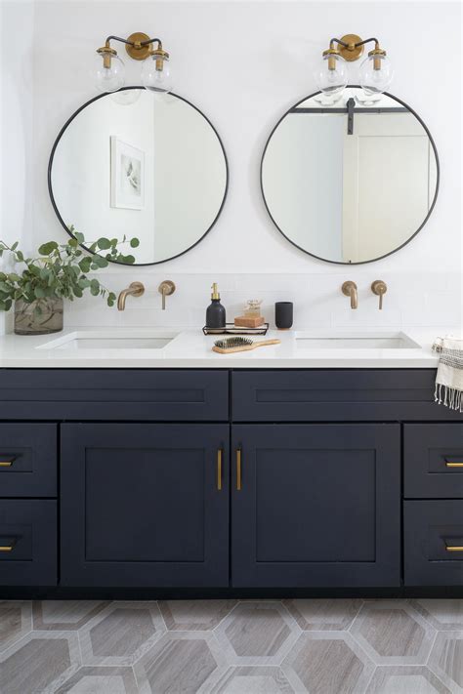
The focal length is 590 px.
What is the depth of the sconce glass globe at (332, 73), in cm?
231.6
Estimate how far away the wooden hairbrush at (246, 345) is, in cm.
201.0
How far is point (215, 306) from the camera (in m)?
2.385
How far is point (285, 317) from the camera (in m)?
2.477
